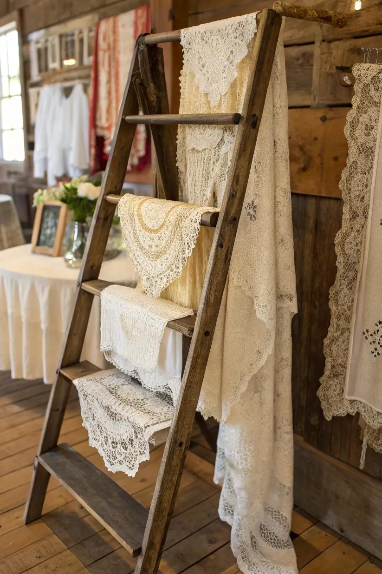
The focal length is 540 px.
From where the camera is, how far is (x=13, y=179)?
5.36 metres

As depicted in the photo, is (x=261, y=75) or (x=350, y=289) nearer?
(x=261, y=75)

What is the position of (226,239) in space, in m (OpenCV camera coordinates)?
(0.09, -0.12, 1.34)

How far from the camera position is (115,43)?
329 cm

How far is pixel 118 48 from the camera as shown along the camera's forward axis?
328 centimetres

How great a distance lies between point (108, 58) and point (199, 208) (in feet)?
7.78

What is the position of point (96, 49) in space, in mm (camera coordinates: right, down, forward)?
(-596, -1488, 3440)

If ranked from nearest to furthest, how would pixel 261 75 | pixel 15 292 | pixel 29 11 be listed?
1. pixel 261 75
2. pixel 15 292
3. pixel 29 11

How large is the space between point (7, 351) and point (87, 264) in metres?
1.12

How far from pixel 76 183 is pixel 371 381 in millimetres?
1677

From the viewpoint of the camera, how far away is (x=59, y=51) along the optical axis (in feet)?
13.2

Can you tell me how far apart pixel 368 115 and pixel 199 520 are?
1.40 meters

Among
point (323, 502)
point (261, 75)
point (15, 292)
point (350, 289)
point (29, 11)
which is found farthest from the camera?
point (29, 11)

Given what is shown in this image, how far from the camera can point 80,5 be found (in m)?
3.65

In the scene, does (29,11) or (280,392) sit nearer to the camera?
(280,392)

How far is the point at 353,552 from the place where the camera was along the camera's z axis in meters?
1.73

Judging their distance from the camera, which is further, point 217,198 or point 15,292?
point 15,292

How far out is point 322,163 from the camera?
170 centimetres

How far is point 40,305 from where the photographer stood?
7.86ft

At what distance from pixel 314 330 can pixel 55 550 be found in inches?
43.0

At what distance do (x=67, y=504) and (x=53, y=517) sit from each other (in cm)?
8

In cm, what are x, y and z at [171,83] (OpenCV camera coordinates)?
(-8, -79, 214)

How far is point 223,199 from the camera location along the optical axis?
4.35ft
